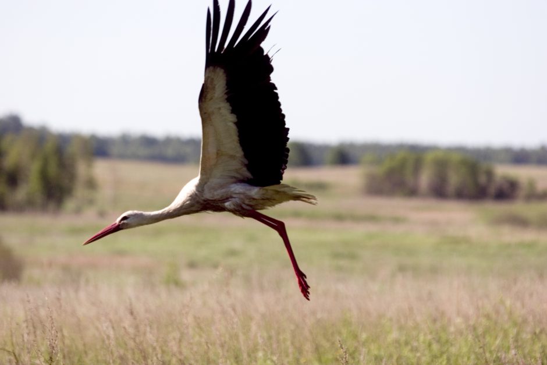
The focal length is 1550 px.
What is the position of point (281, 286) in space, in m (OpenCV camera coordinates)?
(0.11, 1.48, 22.19)

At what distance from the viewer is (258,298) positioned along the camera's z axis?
15.4 meters

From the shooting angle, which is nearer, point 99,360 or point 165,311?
point 99,360

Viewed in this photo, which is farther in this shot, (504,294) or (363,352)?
(504,294)

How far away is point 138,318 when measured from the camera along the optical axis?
13.4 metres

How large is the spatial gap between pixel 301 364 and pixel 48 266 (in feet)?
94.2

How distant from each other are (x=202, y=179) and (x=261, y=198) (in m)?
0.55

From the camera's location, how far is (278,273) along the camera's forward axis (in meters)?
31.8

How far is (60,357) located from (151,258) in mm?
38997

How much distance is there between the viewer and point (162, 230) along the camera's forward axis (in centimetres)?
7162

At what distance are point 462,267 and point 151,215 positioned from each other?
27.8 metres

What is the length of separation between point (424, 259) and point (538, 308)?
35.1 metres

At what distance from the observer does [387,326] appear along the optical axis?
45.0 ft

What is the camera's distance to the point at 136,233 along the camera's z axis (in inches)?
2813

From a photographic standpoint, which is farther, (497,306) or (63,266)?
(63,266)

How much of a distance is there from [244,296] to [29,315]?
455cm

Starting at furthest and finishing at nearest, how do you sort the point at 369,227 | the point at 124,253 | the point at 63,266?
the point at 369,227
the point at 124,253
the point at 63,266

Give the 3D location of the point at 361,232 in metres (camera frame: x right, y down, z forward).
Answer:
(3.93, 2.25, 69.56)

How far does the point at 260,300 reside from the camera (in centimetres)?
1513

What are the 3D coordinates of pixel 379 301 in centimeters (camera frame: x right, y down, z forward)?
(108, 121, 1577)

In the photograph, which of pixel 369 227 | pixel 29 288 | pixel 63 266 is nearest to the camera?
pixel 29 288

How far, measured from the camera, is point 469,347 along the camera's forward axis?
39.8 feet

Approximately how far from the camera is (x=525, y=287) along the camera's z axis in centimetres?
1482
